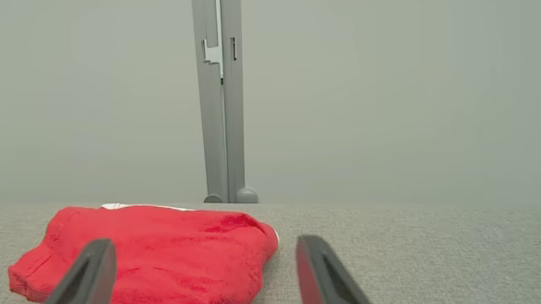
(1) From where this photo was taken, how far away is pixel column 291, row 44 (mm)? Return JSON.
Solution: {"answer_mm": 759}
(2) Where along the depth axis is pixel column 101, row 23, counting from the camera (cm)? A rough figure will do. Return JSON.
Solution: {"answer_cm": 74}
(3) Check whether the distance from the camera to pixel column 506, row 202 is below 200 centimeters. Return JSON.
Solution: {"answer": true}
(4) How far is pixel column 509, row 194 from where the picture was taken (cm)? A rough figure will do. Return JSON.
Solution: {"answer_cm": 83}
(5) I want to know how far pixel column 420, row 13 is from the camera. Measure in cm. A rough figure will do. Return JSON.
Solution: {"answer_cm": 74}
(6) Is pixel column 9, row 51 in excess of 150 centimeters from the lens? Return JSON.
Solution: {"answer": false}
